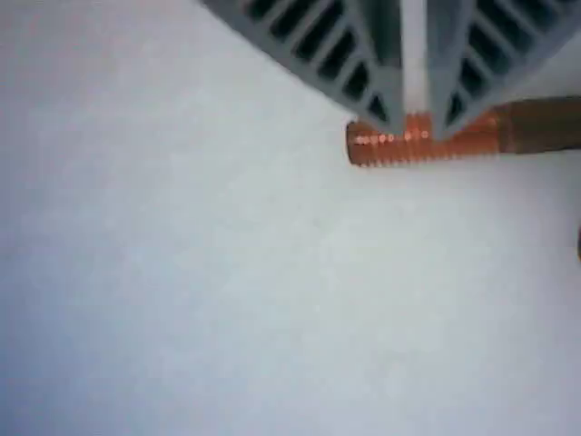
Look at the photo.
the white paper @ (227, 291) depth estimate (inches): 7.5
distance camera to point (504, 301) (inches): 7.2
point-to-point distance the white paper @ (227, 291)–point (157, 376) (inches): 1.8
sensor-to-point (360, 293) distance (inches): 7.4
point (430, 384) z distance from camera (inches): 6.8
point (382, 349) distance from viewpoint (inches): 7.0
distance from camera to point (277, 341) (inches): 7.1
